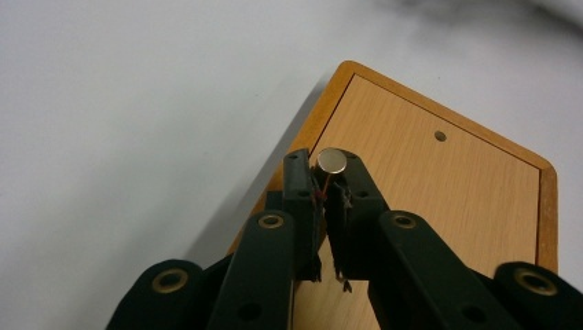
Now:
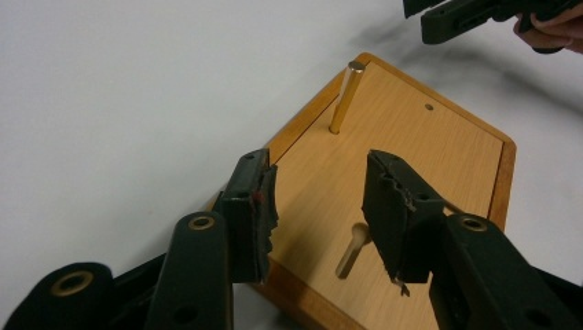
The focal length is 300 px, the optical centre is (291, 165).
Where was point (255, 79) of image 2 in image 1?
[200, 124]
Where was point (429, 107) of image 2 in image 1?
[441, 137]
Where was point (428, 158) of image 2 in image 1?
[447, 226]
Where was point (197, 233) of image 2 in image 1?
on the gripper
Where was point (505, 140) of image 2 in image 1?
[542, 168]
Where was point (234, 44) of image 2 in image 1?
[166, 71]
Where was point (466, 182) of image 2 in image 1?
[501, 253]
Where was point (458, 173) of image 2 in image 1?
[489, 241]
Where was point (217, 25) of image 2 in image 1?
[140, 43]
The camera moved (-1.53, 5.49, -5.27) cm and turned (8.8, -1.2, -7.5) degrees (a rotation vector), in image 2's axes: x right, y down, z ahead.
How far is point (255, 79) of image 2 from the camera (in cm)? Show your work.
Match in image 1: (200, 124)
Lens distortion: small
Corrected for the turn = (200, 124) rotated by (-8.8, 1.2, 7.5) degrees = (211, 159)
Shift in y = 159 - 79 = 80 px
Pixels from centre = 159 - 165 = -6 px
Depth = (focal length * move down - pixels from centre * move ahead) / shift = (300 * 5.49 - (-6) * (-5.27)) / 80 = (1647 - 31.62) / 80 = 1615.38 / 80 = 20.2 cm
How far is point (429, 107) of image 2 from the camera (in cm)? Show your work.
Match in image 1: (441, 137)
Lens distortion: small
Corrected for the turn = (441, 137) rotated by (-8.8, 1.2, 7.5) degrees = (449, 204)
Shift in y = 204 - 107 = 97 px
Pixels from centre = 204 - 165 = 39 px
Depth = (focal length * move down - pixels from centre * move ahead) / shift = (300 * 5.49 - 39 * (-5.27)) / 97 = (1647 - (-205.53)) / 97 = 1852.53 / 97 = 19.1 cm
